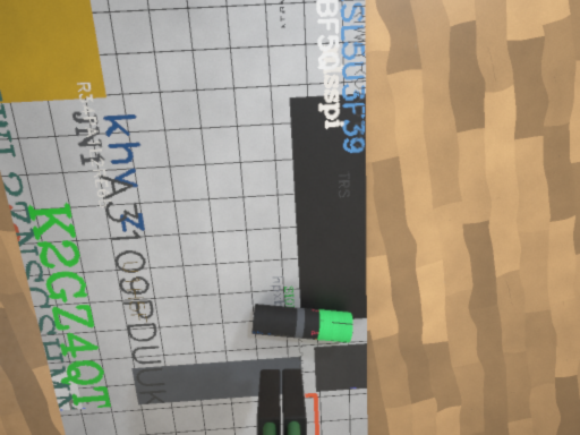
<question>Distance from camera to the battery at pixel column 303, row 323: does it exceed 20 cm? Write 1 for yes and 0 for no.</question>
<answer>1</answer>
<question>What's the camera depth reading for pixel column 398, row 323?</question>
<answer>26.3 cm.</answer>
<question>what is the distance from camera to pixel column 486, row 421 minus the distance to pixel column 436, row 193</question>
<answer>4.6 cm.</answer>
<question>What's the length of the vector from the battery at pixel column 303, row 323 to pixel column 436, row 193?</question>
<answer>13.0 cm.</answer>
